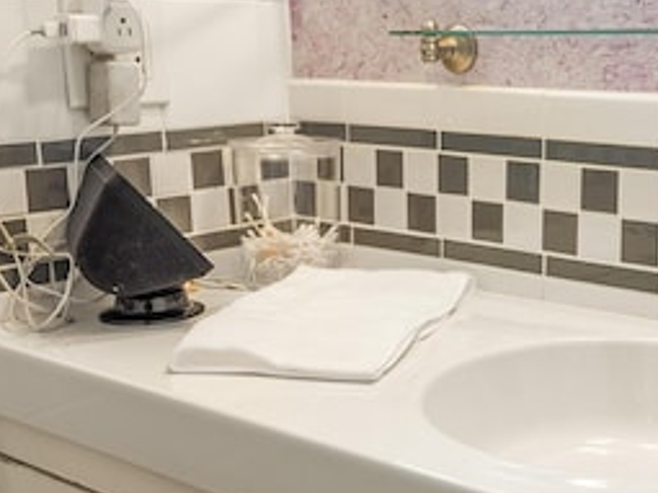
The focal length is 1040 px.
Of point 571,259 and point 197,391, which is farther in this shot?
point 571,259

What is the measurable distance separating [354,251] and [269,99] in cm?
23

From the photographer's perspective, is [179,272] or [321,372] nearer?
[321,372]

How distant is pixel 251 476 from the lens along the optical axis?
85cm

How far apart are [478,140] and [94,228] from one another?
0.43 metres

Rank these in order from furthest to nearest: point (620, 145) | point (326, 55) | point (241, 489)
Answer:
point (326, 55), point (620, 145), point (241, 489)

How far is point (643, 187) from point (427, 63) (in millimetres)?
336

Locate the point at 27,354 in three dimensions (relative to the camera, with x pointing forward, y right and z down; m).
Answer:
(1.08, -0.29, 0.11)

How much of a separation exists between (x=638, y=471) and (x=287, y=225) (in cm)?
62

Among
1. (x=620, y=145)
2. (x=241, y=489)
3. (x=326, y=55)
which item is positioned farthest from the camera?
(x=326, y=55)

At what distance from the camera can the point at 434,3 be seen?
1.25m

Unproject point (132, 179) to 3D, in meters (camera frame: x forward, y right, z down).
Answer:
(1.31, -0.23, -0.08)

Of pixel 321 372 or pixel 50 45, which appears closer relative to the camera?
pixel 321 372

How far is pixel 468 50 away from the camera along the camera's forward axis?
3.94ft

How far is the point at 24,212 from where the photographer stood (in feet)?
4.04

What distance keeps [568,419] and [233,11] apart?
0.69 m

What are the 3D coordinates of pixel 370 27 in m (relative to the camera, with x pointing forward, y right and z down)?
(1.32, 0.05, -0.27)

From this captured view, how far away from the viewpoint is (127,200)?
112cm

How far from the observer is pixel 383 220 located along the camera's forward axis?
52.9 inches

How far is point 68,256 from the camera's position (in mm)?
1217

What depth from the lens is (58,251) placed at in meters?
1.23

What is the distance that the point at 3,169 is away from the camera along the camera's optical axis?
3.97 ft

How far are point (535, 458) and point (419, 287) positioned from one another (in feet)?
0.85
